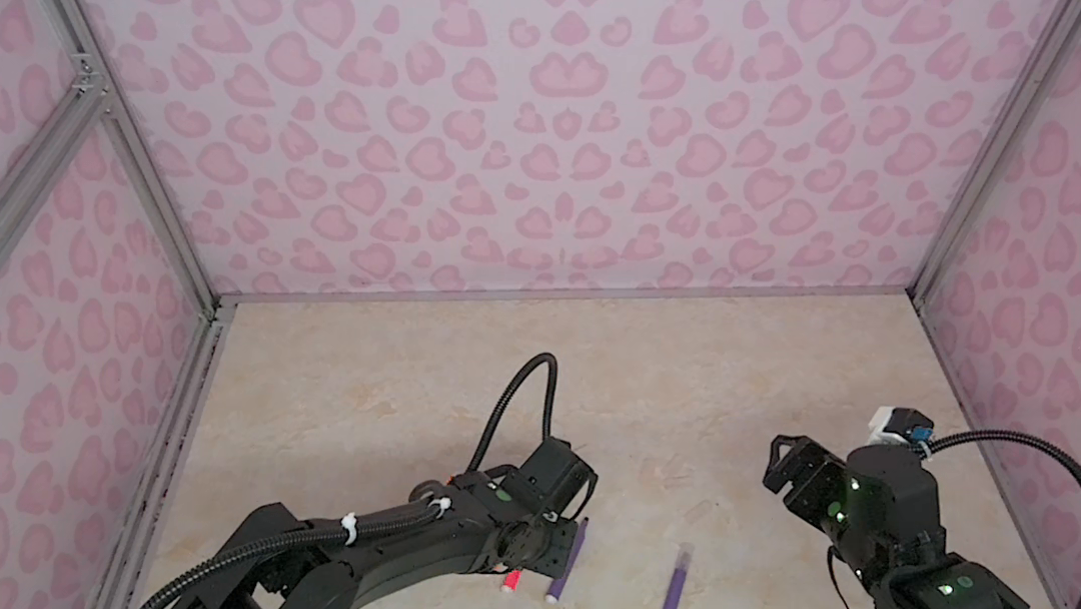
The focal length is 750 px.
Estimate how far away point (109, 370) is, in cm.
101.2
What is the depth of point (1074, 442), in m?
0.952
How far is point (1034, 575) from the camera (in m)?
0.942
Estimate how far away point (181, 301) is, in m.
1.213
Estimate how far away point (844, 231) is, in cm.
117.6
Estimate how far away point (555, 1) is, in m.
0.916
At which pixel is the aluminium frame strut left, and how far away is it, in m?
(85, 92), 0.915 m
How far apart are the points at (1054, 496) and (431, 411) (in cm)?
84.5
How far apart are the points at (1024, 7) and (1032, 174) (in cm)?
21.9
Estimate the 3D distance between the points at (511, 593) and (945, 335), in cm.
83.2
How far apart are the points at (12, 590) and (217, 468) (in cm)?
27.4
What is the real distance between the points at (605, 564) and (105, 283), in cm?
75.6
